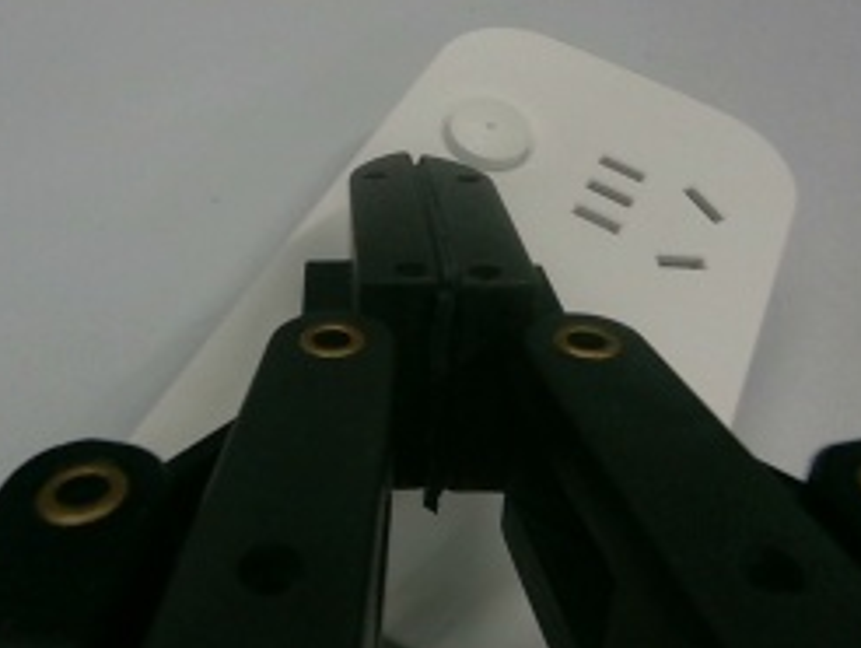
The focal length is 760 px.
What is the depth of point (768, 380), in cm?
14.3
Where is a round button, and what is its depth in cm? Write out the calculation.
Location: (488, 127)
Edge pixels: (446, 134), (530, 134)
Size in pixels = 530 - 446 = 84 px
Physical size ≈ 1.5 cm
Depth = focal length * physical size / size in pixels = 760 * 1.5 / 84 = 13.6 cm
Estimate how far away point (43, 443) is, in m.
0.126
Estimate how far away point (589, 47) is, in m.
0.195
